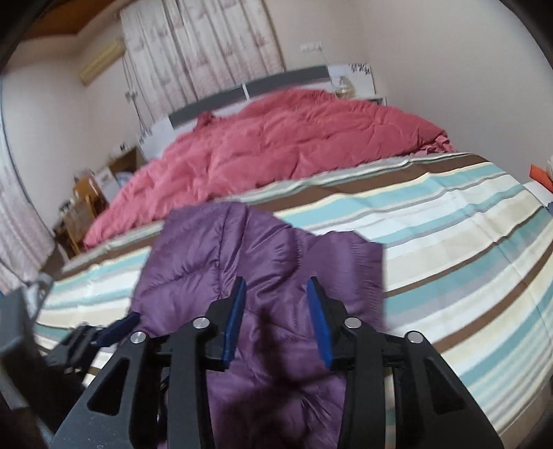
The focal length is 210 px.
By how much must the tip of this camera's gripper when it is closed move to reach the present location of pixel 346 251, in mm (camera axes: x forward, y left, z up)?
(10, -46, 23)

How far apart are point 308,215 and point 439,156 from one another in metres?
0.395

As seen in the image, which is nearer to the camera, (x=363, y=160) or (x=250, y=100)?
(x=363, y=160)

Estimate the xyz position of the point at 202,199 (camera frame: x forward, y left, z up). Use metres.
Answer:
(0.586, 0.215, 0.092)

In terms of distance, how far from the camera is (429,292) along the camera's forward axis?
19.4 cm

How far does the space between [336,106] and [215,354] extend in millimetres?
1159

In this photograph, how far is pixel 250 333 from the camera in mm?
120

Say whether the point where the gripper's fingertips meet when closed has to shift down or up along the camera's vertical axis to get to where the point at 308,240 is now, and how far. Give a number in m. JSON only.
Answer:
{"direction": "up", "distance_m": 0.030}

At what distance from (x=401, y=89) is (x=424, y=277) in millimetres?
2106

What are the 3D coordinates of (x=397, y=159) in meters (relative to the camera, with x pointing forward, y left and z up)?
(0.422, -0.283, 0.169)

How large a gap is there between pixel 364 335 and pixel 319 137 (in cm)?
79.0

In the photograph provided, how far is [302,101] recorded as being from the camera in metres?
1.552

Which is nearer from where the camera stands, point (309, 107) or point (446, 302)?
point (446, 302)

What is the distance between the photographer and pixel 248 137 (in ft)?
2.747

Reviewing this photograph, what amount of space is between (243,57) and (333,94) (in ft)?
3.419

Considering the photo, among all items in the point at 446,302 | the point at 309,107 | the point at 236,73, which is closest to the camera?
the point at 446,302

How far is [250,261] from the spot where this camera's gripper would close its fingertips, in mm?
33

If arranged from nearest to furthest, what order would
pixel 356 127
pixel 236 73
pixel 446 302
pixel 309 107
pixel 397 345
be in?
pixel 397 345
pixel 446 302
pixel 356 127
pixel 309 107
pixel 236 73

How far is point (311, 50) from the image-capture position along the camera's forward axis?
5.465 ft

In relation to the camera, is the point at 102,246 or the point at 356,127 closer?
the point at 102,246

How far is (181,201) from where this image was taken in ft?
2.003

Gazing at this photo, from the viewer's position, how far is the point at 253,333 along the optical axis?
119 millimetres

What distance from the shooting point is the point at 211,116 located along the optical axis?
1.787 m

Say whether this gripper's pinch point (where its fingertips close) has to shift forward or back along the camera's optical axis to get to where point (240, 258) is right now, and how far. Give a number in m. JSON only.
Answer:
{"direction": "forward", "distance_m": 0.026}

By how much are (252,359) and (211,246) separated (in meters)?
0.093

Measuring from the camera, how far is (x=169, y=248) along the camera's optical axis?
18.4 cm

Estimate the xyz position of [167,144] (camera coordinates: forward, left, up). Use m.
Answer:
(2.098, 1.263, 1.015)
